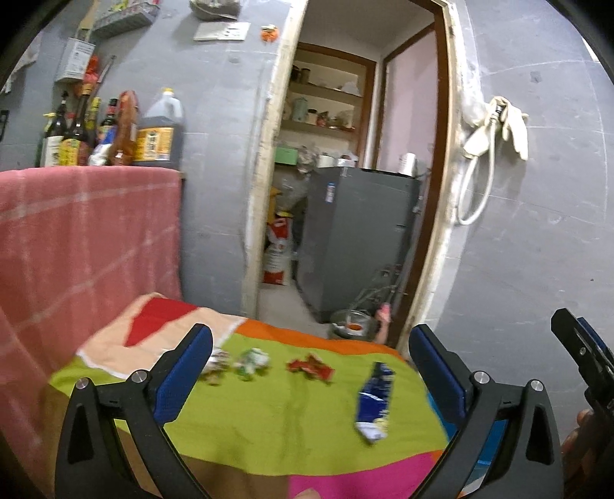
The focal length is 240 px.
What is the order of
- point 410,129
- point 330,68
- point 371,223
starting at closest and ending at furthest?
1. point 371,223
2. point 410,129
3. point 330,68

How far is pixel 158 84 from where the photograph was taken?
462mm

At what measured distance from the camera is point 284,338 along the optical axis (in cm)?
36.9

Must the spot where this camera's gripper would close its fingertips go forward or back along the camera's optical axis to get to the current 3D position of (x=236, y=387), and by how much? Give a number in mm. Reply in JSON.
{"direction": "forward", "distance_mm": 123}

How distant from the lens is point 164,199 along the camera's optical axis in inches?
17.55

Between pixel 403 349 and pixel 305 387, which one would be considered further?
pixel 403 349

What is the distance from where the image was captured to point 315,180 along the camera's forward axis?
1375mm

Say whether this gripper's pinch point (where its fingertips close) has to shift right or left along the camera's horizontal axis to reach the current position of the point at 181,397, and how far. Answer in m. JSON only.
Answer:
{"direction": "left", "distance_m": 0.049}

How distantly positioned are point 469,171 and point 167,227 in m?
0.93

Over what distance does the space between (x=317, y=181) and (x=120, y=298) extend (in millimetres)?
1230

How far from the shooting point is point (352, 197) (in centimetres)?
108.8

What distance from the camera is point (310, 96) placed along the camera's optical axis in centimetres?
172.2

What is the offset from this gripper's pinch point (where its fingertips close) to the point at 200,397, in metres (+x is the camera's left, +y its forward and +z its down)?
(0.123, 0.085, 0.124)

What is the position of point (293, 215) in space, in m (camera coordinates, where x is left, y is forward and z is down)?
(0.109, 1.707, -0.313)

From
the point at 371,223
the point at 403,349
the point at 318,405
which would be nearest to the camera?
the point at 318,405

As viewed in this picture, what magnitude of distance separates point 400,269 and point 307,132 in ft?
4.61

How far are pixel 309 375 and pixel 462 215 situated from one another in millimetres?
870

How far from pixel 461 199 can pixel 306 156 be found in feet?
4.35

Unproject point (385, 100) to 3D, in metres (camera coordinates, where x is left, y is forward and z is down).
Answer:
(-0.644, 1.560, -1.312)

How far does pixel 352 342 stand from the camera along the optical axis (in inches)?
16.15

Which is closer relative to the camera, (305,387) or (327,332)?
(305,387)

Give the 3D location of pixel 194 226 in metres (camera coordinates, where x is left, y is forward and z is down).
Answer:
(0.337, 0.639, -0.096)

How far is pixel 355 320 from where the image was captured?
1155 millimetres

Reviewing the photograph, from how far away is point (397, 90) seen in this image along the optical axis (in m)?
1.38

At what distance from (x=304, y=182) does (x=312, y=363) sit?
1561mm

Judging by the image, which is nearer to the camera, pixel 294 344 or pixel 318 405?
pixel 318 405

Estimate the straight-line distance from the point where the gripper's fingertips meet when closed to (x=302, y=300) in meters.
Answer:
1.41
